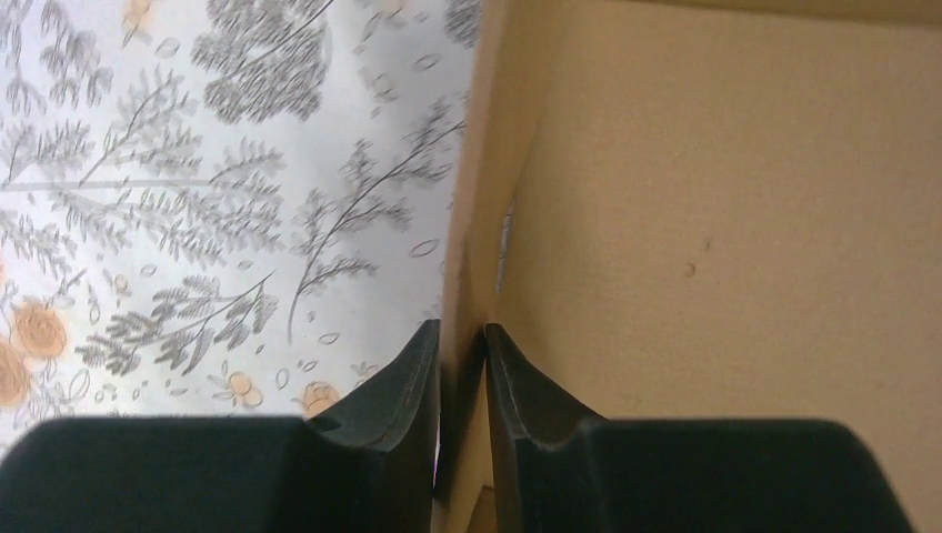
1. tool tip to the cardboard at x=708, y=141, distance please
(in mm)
94 millimetres
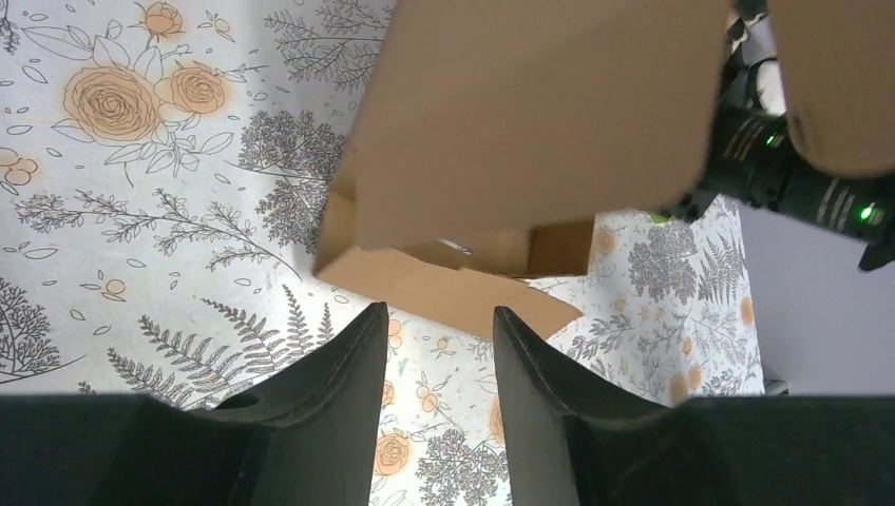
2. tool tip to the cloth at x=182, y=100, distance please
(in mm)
203 millimetres
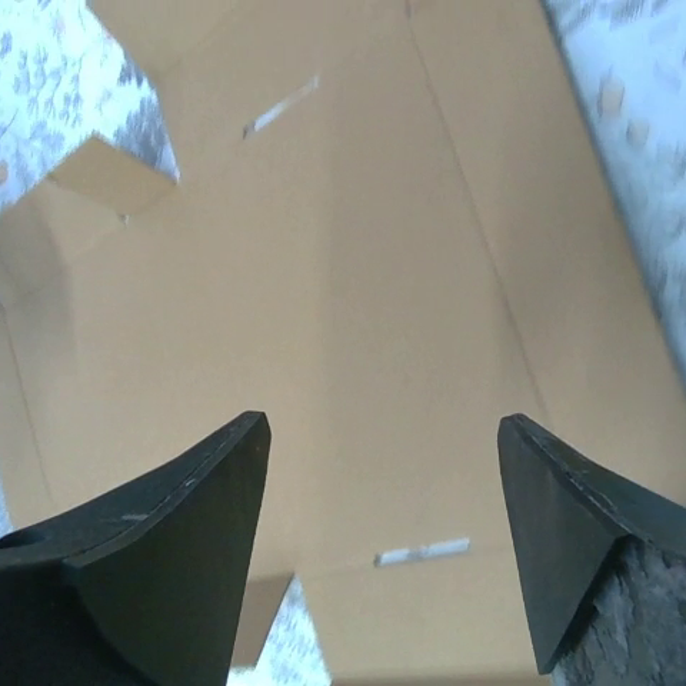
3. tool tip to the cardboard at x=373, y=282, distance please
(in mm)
184 millimetres
